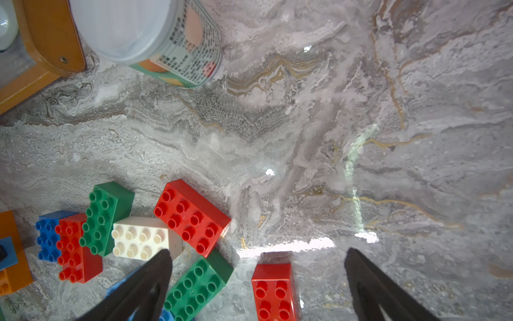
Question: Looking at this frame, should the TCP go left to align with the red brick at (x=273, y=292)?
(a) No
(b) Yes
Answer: (a) No

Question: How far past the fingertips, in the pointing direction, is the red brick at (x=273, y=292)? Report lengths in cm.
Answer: 2.1 cm.

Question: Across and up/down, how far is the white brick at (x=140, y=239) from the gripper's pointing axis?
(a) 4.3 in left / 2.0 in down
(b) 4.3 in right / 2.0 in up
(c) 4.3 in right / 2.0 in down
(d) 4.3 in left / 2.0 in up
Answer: (a) 4.3 in left / 2.0 in down

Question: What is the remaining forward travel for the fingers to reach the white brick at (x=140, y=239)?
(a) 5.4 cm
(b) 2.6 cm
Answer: (a) 5.4 cm

